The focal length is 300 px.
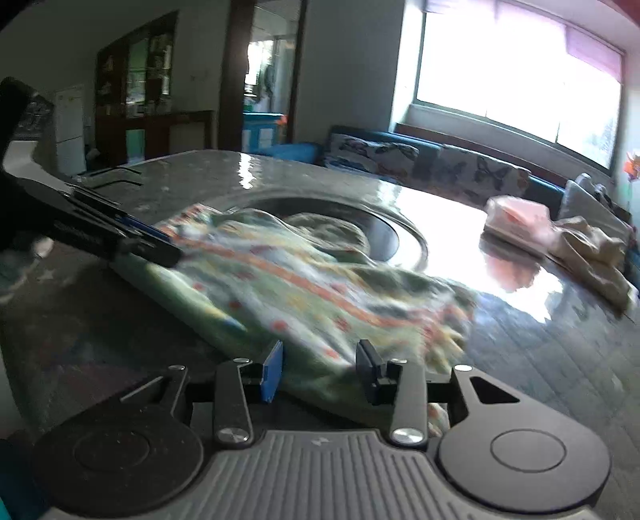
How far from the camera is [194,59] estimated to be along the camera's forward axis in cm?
223.5

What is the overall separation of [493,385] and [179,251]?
0.229 m

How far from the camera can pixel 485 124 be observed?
79.42 inches

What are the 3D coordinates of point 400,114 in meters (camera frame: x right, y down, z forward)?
(0.639, -1.301, 2.059)

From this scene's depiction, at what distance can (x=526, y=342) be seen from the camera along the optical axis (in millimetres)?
213

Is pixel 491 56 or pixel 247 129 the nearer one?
pixel 491 56

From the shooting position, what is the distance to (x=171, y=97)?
2511mm

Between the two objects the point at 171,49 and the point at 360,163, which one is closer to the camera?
the point at 360,163

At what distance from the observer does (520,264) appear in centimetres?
35.5

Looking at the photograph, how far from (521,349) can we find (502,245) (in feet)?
0.847

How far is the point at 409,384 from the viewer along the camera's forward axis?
0.260ft

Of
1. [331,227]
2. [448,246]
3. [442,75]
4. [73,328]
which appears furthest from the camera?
[442,75]

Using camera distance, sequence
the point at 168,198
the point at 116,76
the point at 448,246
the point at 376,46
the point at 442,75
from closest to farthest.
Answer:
the point at 448,246 → the point at 168,198 → the point at 376,46 → the point at 442,75 → the point at 116,76

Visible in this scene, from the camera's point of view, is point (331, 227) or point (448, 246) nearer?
point (331, 227)

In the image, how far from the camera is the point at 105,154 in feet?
11.351

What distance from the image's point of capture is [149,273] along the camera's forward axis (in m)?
0.199

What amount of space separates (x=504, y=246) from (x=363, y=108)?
1.922 m

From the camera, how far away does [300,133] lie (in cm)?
218.8

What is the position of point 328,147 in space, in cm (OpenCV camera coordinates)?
(5.6, -91.1, 194.4)

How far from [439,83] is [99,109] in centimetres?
469.7

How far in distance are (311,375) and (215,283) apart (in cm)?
10.0

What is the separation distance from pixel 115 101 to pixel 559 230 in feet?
16.780

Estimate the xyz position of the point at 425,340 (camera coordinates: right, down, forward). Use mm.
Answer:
(67, 40, 180)
